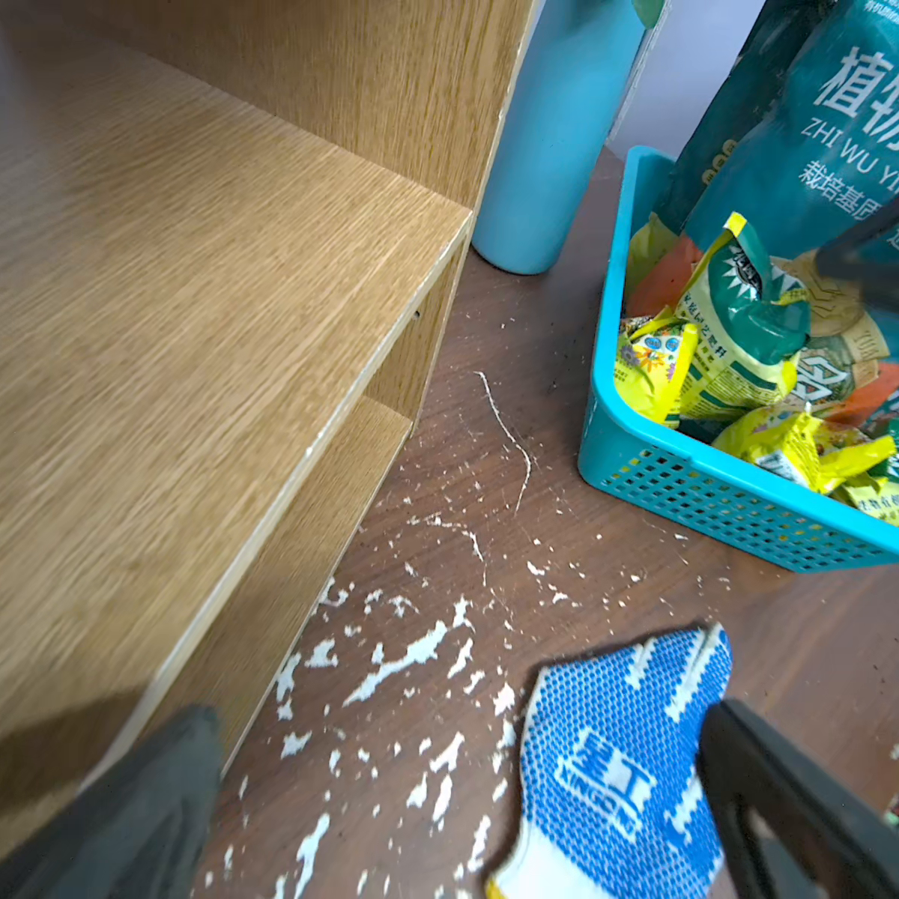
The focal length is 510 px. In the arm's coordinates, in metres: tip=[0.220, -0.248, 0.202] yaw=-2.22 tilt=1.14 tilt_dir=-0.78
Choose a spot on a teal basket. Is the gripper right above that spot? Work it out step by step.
Teal basket: pixel (667, 473)
Where the gripper would land: (349, 804)
Gap right in the picture ≈ 0.177 m
Gap up in the picture ≈ 0.163 m
Picture right, in the arm's axes = (cos(yaw), sin(yaw)) = (cos(-2.22), sin(-2.22)) = (-0.605, -0.797)
Picture up, in the arm's axes = (-sin(yaw), cos(yaw)) = (0.797, -0.605)
Move = gap right × picture right + gap up × picture up = 0.177 × (-0.605, -0.797) + 0.163 × (0.797, -0.605) = (0.023, -0.240) m
New position = tip + move = (0.220, -0.248) + (0.023, -0.240) = (0.243, -0.488) m
Length of the move = √(0.023² + (-0.240)²) = 0.241 m
Lined up (within 0.02 m)? 0.241 ≥ 0.02, so no
